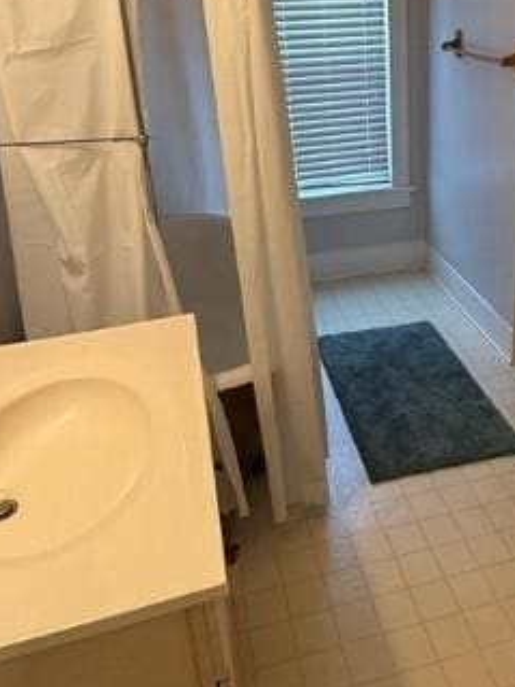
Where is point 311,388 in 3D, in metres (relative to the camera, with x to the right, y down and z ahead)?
(0.18, 0.11, 1.99)

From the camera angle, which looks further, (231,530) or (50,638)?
(231,530)

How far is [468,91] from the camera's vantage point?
8.61ft

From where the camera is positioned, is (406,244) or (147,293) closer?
(147,293)

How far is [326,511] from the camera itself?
7.19 feet

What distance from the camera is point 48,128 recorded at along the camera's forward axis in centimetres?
169

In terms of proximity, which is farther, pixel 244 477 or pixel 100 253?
pixel 244 477

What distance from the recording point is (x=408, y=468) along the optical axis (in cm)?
229

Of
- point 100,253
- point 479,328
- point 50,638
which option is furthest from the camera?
point 479,328

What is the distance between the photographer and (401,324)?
306 centimetres

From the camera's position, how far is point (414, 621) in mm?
1831

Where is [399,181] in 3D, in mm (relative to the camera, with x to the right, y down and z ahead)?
(752, -852, 3280)

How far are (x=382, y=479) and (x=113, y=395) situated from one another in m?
1.13

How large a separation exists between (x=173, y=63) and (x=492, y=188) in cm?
136

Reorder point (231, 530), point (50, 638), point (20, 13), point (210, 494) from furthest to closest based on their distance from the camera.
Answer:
point (231, 530)
point (20, 13)
point (210, 494)
point (50, 638)

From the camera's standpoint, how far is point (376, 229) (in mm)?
3419

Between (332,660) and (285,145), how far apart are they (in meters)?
1.28

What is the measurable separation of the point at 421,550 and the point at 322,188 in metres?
1.85

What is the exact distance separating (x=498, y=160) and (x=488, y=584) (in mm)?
1558

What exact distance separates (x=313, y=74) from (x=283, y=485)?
1.88m

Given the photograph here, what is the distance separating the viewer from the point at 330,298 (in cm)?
335

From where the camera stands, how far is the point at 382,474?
228 centimetres

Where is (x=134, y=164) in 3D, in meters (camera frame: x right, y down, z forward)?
(-0.30, -0.47, 1.71)
